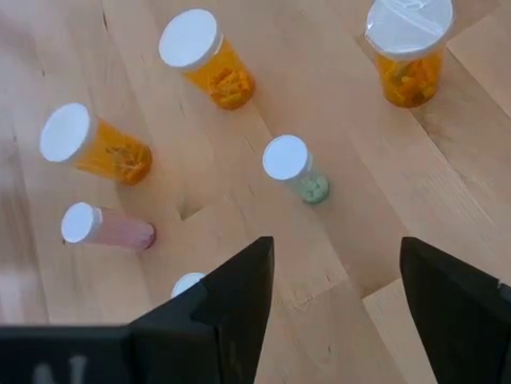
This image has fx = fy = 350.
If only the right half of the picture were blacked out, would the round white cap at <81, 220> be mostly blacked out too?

No

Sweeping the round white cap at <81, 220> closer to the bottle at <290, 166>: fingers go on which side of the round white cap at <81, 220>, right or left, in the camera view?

Left

